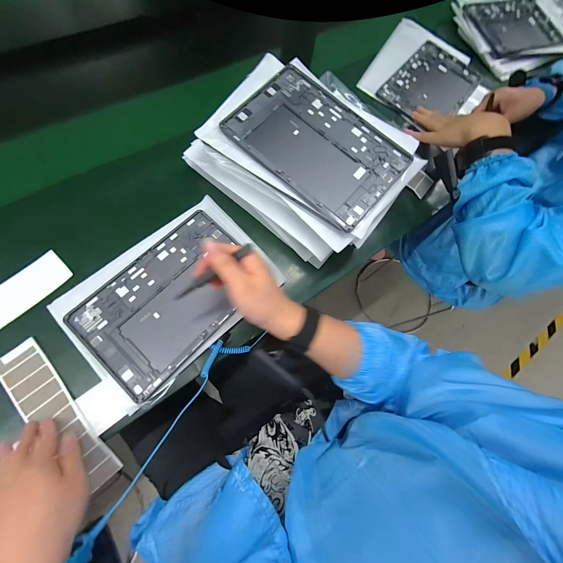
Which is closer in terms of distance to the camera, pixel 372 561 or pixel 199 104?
pixel 372 561

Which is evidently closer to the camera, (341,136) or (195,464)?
(341,136)

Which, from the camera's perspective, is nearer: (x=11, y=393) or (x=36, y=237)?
(x=11, y=393)

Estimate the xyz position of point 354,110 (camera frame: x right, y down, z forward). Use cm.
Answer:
(11.6, -27.3, 39.8)

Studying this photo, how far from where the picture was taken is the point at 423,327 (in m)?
1.23

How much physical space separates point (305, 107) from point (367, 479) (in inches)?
18.87

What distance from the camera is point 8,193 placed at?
1.436 ft

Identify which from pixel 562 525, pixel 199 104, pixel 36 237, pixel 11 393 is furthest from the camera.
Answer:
pixel 199 104

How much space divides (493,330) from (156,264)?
53.89 inches

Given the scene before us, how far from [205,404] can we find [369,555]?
40.7 cm

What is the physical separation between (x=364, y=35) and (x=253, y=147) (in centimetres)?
49.7

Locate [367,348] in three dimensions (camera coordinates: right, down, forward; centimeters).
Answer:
(10.4, 8.1, 30.3)

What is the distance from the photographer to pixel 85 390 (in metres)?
0.34

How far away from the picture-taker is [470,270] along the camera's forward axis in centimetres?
40.5

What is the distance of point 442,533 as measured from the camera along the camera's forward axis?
148 mm

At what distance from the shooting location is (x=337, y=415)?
1.232ft

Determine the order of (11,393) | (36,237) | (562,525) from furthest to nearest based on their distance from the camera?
(36,237)
(11,393)
(562,525)

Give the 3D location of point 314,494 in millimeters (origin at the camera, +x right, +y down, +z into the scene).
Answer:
(28, 183, 215)

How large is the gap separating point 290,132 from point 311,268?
0.21 meters

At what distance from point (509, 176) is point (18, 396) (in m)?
0.74

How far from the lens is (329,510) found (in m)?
0.20

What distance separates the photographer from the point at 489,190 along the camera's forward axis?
38.0 cm

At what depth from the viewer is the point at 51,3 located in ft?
2.30
